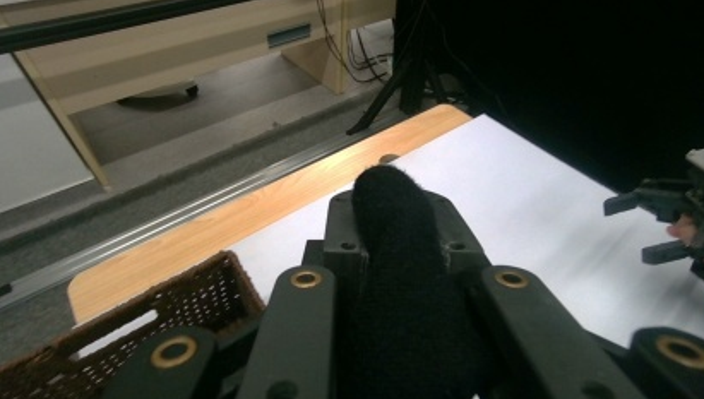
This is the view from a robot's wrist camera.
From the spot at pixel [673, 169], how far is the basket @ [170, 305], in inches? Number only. 45.4
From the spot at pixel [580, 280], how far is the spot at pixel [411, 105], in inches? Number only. 55.6
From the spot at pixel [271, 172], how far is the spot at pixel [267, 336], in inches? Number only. 59.7
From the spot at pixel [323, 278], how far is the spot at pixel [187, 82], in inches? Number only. 79.0
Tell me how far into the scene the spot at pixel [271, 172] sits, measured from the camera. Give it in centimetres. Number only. 153.5
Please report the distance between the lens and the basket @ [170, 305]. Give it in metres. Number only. 0.391
